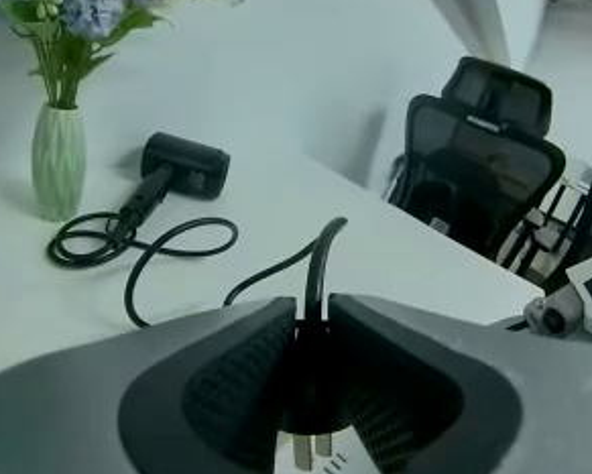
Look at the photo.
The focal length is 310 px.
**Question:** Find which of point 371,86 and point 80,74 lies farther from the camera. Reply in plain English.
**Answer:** point 371,86

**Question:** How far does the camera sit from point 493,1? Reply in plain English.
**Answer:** The camera is 0.874 m from point 493,1.

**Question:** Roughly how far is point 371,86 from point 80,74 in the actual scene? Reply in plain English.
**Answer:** 0.812 m

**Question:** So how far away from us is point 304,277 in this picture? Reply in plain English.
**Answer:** Estimated at 0.376 m.

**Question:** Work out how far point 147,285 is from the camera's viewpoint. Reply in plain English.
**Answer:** Point 147,285 sits about 0.293 m away.

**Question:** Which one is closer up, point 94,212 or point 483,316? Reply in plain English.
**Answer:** Closer: point 94,212

